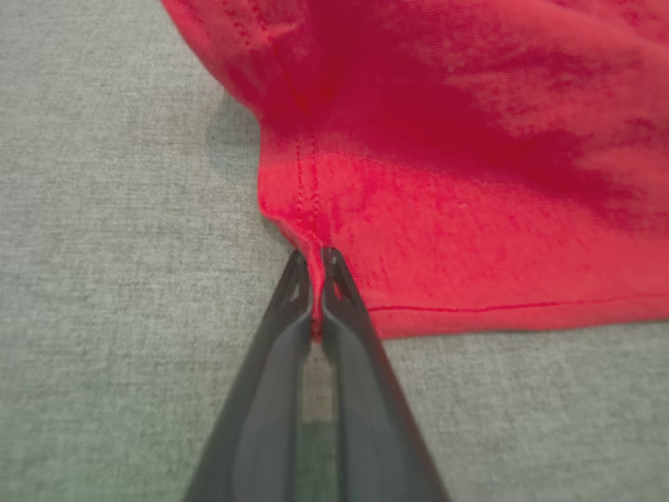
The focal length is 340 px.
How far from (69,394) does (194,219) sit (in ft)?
0.167

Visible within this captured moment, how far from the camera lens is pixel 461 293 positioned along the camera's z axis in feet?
0.319

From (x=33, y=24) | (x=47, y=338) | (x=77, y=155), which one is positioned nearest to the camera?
(x=47, y=338)

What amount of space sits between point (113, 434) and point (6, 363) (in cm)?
3.2

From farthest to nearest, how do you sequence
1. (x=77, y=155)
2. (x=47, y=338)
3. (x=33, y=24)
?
(x=33, y=24), (x=77, y=155), (x=47, y=338)

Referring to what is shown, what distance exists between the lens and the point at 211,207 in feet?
0.313

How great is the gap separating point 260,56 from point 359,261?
0.061 meters

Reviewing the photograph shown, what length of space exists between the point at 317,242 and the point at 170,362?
0.157ft

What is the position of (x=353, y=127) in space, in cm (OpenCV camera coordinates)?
(0.6, -3.9, 10.8)

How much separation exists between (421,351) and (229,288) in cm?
5.1

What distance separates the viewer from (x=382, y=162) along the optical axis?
11.0 cm

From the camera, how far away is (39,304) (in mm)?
79

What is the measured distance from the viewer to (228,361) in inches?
3.13

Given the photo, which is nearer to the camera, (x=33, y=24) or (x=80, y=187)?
(x=80, y=187)

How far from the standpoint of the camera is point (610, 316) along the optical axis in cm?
10.0

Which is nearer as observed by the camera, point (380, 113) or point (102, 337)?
point (102, 337)

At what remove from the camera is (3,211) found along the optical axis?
0.087 meters

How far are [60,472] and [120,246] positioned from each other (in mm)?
53

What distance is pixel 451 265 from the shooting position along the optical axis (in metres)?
0.100

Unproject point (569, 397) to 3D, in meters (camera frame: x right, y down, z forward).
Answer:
(0.057, 0.036, 0.087)

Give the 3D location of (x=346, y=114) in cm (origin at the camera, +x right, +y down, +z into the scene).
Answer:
(0.4, -4.2, 10.5)

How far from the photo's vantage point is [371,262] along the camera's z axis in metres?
0.097

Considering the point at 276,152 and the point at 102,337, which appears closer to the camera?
the point at 102,337
